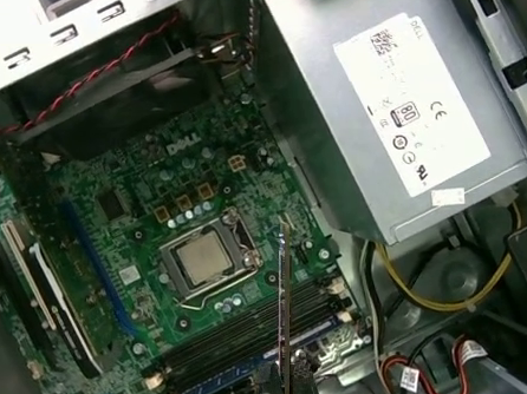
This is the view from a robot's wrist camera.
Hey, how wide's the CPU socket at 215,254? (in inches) 2.6 inches.
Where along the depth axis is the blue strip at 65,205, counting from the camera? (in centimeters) 34.5 centimeters.
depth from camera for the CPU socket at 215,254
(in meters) 0.349 meters.
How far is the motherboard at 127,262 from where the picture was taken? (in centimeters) 35.3 centimeters.
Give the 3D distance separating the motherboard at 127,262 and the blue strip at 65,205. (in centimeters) 6.1 centimeters.
